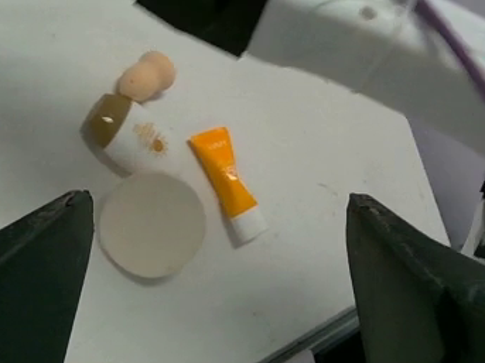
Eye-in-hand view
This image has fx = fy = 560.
| the round compact at (152, 216) depth along approach from the gripper tips (cm) | 16 |
| the orange tube at (211, 146) ahead of fingertips along the gripper's axis (cm) | 26 |
| lateral move to align with the orange tube at (211, 146) (cm) | left: 2 |
